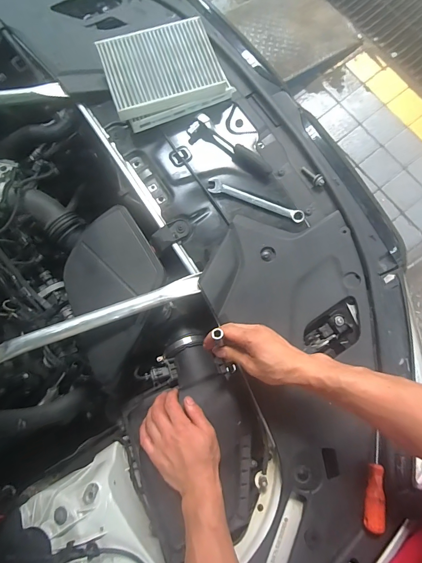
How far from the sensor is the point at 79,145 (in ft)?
3.13

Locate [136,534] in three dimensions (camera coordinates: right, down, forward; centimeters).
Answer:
(-12.5, 42.6, 55.8)

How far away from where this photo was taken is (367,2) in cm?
186.4

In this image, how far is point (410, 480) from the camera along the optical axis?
1.858 ft

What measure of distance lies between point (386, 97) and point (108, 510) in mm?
1992

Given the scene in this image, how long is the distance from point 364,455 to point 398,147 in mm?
1550

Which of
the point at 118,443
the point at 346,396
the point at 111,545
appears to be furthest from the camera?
the point at 118,443

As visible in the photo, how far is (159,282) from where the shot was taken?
63.4cm

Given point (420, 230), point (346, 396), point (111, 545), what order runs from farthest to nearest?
point (420, 230) → point (111, 545) → point (346, 396)

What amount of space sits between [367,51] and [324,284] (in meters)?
1.70

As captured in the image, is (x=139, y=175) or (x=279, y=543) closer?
(x=279, y=543)

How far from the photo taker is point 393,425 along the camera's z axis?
41.9 centimetres

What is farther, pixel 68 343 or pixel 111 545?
pixel 68 343

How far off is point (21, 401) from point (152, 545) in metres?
0.35

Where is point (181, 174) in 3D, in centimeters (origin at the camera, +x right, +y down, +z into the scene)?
(-6.2, -22.3, 68.9)

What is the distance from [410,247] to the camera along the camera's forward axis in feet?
4.97

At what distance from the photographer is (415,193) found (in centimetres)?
155.5

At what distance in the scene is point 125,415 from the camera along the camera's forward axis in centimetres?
66.0

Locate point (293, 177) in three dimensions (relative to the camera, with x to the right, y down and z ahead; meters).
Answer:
(0.172, -0.215, 0.686)

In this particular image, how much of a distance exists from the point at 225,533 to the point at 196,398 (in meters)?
0.19

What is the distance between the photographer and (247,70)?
741mm

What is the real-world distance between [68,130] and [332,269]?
74.5cm

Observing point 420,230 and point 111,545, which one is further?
point 420,230
